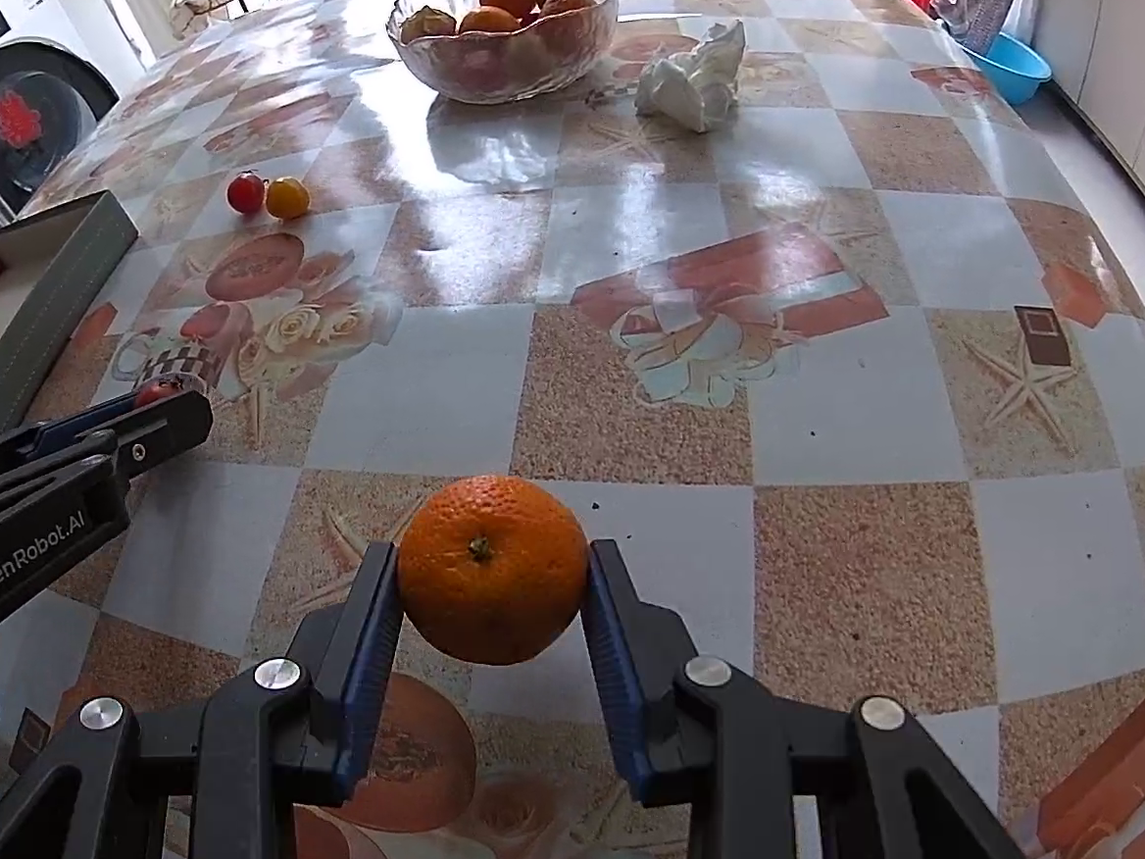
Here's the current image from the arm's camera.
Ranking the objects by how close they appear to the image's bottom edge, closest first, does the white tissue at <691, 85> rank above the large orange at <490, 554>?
no
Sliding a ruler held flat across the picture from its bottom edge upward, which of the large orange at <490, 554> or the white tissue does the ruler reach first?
the large orange
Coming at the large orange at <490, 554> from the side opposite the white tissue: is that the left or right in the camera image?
left
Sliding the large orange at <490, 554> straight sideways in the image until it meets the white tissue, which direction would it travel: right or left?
right
